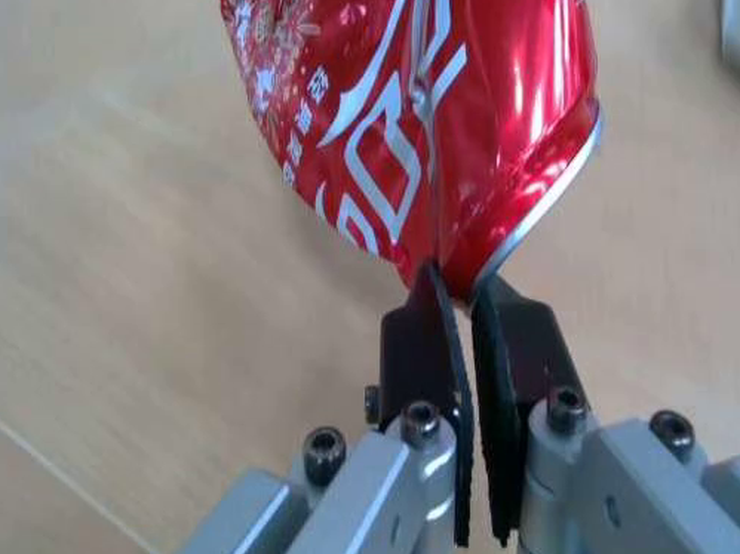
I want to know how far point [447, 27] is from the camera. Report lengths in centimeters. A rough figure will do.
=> 11 cm
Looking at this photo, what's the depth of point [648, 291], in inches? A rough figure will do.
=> 8 in
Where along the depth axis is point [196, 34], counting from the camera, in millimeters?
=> 306 mm
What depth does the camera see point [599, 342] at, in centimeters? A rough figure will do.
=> 20 cm
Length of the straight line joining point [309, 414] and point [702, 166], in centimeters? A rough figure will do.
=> 21 cm
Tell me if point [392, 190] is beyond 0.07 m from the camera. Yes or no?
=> Yes
